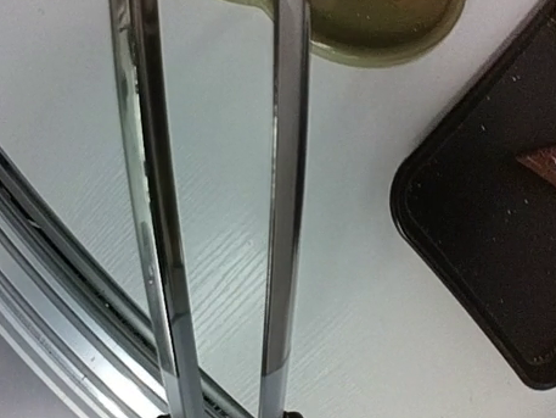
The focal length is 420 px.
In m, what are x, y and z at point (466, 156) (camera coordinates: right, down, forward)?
(0.142, -0.039, 0.292)

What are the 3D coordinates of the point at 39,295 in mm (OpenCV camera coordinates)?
(-196, 71, 301)

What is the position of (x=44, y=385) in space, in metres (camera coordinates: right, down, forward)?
(-0.205, 0.158, 0.308)

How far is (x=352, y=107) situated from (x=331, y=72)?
0.097 ft

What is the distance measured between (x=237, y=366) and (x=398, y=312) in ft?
0.43

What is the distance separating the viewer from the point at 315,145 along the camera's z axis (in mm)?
297

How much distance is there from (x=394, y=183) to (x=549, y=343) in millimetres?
208

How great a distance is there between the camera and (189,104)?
297mm

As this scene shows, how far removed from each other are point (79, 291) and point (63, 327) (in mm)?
33

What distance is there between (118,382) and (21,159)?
20.5 centimetres

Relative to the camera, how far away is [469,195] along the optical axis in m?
0.29

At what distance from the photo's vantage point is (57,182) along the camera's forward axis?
305mm

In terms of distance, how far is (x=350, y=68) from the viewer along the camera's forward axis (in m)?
0.29

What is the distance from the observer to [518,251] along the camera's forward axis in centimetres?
29.7

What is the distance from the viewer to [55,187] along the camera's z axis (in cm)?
30.6

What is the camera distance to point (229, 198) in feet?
0.99

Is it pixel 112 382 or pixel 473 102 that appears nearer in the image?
pixel 473 102

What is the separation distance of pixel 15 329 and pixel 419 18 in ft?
1.36

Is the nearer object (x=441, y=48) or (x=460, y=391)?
(x=441, y=48)

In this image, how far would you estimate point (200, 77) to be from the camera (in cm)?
29.5
